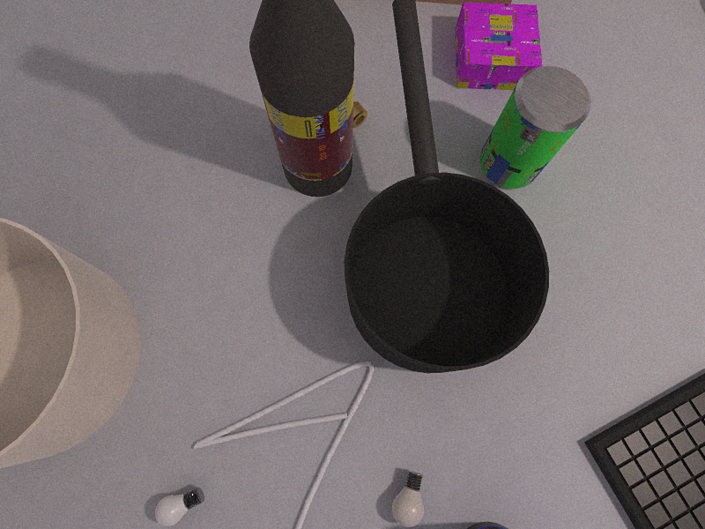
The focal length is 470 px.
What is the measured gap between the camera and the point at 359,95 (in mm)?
545

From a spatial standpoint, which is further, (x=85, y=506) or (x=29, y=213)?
(x=29, y=213)

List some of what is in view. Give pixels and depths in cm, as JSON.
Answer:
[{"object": "pot", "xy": [441, 252], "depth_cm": 49.0}, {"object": "box", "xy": [496, 45], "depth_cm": 51.5}, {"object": "bulb", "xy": [409, 502], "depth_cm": 40.6}, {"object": "can", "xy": [534, 125], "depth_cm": 40.2}]

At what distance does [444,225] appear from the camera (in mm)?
498

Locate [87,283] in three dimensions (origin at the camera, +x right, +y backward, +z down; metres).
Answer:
(-0.219, -0.390, 0.016)

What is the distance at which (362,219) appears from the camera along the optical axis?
0.409 metres

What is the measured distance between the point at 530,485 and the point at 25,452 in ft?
1.388

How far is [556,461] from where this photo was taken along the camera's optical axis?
440 mm

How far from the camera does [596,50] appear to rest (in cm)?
56.5

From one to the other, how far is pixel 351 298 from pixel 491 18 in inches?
14.45

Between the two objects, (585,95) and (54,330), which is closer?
(585,95)

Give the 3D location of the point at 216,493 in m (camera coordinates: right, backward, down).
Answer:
(-0.124, -0.430, 0.208)

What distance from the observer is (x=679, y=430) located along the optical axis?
43.5 centimetres

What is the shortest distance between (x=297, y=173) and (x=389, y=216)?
101mm

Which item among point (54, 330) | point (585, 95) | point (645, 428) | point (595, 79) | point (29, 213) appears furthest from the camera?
point (595, 79)

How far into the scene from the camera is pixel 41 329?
18.30 inches

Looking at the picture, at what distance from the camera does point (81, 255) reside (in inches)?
19.29

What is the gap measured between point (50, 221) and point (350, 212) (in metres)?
0.317
